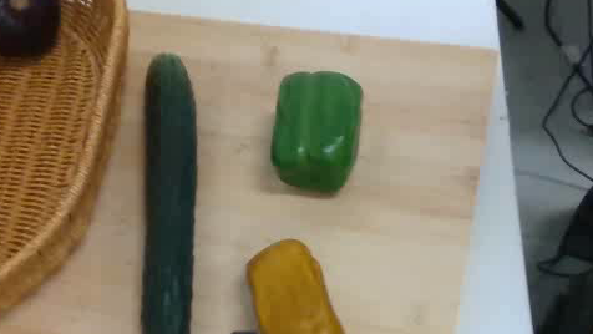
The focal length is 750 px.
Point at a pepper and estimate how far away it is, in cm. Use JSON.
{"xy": [318, 112], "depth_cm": 54.7}
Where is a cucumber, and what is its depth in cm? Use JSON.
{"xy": [171, 135], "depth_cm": 58.2}
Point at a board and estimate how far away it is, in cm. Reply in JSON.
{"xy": [388, 239], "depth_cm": 56.6}
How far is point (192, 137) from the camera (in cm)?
59.1
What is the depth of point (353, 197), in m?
0.58
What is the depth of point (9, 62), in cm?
66.4
